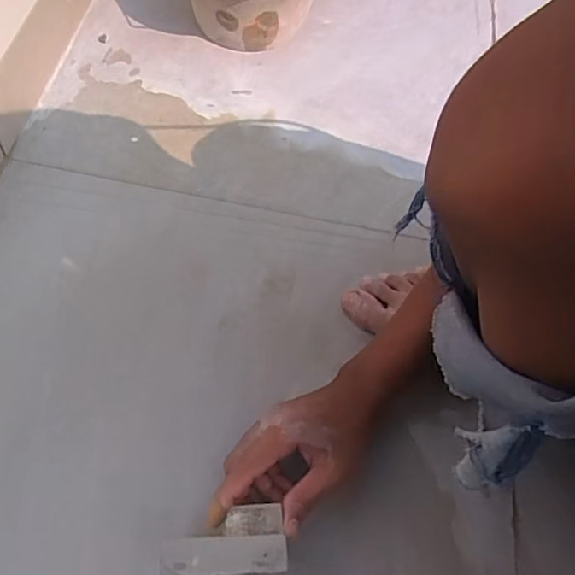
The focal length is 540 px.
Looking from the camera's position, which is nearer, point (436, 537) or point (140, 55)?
point (436, 537)

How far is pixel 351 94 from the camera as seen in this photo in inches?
28.88

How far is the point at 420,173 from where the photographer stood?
0.67 metres

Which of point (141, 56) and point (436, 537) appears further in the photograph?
point (141, 56)

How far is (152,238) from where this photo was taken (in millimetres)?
590

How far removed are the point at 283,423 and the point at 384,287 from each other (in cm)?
19.8

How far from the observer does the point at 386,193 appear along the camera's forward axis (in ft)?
2.12

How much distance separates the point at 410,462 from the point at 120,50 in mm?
621

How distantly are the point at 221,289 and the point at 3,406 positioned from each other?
9.65 inches

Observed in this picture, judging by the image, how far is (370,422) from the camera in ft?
1.58

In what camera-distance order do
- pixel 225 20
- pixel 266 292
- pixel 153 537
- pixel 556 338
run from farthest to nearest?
pixel 225 20, pixel 266 292, pixel 153 537, pixel 556 338

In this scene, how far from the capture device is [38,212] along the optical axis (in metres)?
0.58

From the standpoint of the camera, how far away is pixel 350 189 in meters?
0.64

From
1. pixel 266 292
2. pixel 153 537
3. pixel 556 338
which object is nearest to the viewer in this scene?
pixel 556 338

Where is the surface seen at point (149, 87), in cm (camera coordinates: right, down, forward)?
(-18.4, -26.9, 68.7)

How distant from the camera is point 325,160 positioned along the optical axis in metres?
0.66

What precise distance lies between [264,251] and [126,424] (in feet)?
0.77

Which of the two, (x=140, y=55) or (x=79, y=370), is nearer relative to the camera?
(x=79, y=370)

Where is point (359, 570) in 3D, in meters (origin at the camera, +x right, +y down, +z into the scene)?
(0.054, 0.225, 0.460)

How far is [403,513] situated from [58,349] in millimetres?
348

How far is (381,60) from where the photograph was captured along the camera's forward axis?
77.5 centimetres

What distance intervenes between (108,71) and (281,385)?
0.48m

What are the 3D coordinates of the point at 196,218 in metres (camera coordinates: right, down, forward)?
(-0.105, -0.081, 0.609)
